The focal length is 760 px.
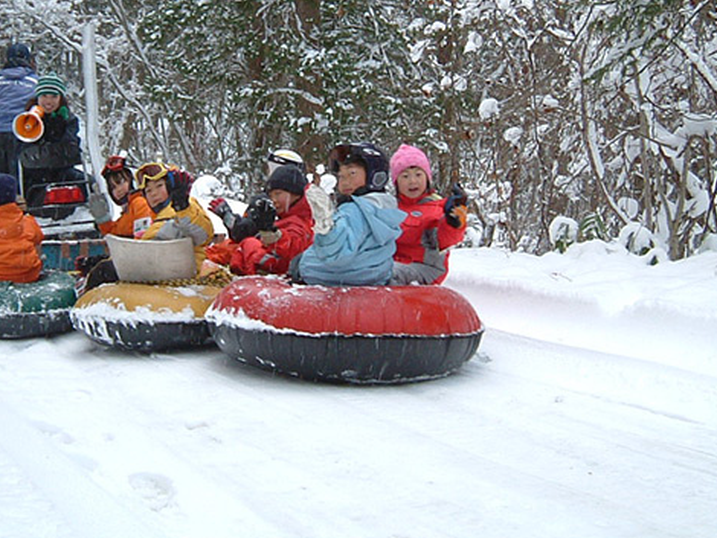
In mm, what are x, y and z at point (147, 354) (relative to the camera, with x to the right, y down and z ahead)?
(-1364, 550, 4891)

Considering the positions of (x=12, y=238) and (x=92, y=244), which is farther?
(x=92, y=244)

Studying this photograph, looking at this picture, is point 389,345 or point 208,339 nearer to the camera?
point 389,345

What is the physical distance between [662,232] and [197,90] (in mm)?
7735

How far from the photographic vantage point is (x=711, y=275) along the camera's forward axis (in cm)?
549

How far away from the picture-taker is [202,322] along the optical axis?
4.80m

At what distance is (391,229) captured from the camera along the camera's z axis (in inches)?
172

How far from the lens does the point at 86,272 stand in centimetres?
618

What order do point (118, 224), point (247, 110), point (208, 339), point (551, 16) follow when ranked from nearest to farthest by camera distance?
1. point (208, 339)
2. point (118, 224)
3. point (551, 16)
4. point (247, 110)

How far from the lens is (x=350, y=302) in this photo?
4106 mm

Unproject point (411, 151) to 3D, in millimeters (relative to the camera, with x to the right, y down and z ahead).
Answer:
(360, -806, 5187)

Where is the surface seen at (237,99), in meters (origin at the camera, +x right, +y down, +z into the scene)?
(-1.76, -2.45, 10.80)

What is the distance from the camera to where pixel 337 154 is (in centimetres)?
462

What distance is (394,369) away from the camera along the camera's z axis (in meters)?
4.18

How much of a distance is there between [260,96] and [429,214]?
6.29m

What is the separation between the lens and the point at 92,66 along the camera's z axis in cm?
1543

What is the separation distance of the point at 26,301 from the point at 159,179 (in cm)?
124

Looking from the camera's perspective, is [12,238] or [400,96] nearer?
[12,238]

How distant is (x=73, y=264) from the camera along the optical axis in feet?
21.4

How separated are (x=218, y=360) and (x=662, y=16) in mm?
3557

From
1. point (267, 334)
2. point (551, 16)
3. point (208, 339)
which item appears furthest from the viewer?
point (551, 16)

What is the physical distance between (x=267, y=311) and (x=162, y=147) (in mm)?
14474

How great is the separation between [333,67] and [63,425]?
757 cm
